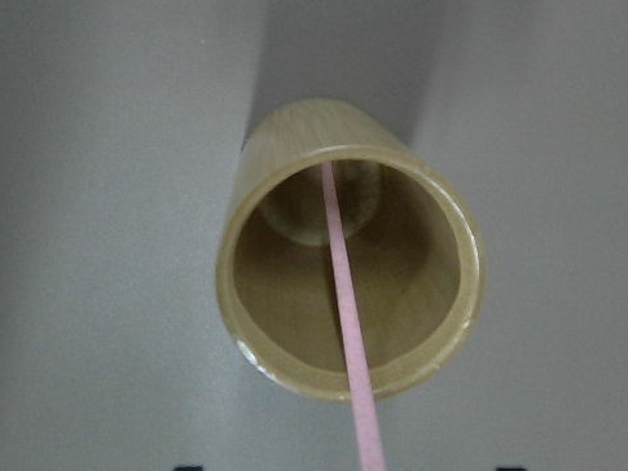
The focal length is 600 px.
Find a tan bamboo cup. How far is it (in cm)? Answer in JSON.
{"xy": [416, 251], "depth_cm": 23.1}
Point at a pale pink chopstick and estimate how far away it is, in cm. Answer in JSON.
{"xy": [369, 445], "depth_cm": 16.3}
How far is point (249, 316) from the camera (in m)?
0.185
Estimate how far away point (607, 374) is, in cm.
33.4
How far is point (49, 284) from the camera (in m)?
0.306
